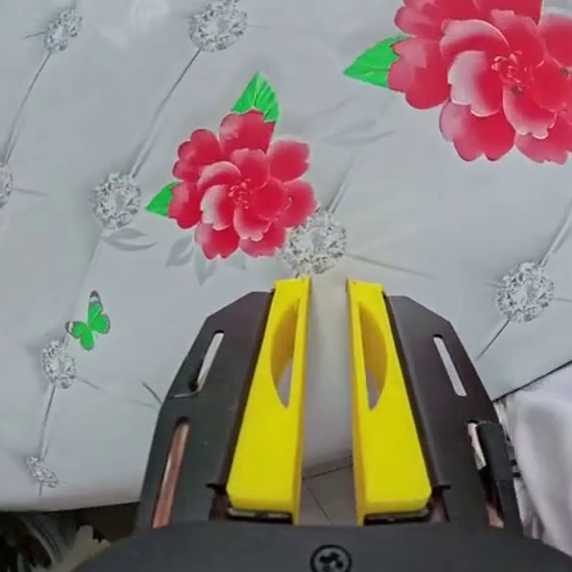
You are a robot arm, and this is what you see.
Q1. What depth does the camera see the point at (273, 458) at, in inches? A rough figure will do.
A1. 3 in.

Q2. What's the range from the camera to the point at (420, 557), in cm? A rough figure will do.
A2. 4 cm.

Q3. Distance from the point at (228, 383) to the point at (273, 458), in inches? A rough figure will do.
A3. 1 in.

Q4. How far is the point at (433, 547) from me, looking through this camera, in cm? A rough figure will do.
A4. 4 cm.

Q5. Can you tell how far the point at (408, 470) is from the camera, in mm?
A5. 63 mm.

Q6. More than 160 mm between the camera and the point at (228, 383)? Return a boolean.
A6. False

